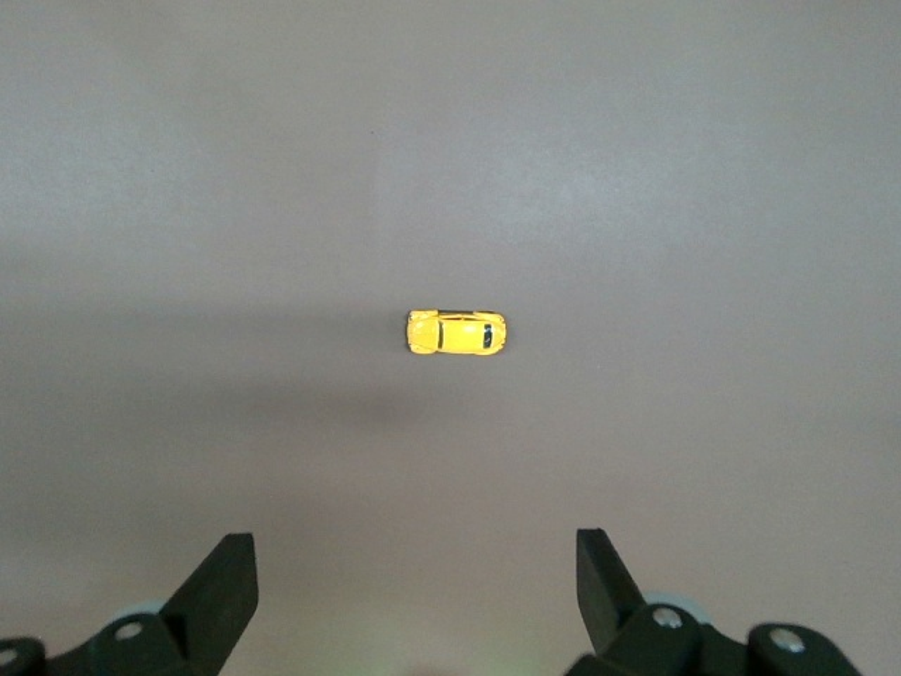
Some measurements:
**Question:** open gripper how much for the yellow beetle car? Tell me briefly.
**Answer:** Somewhere near 4.3 cm.

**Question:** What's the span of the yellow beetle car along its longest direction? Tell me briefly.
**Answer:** Roughly 10.4 cm at its longest.

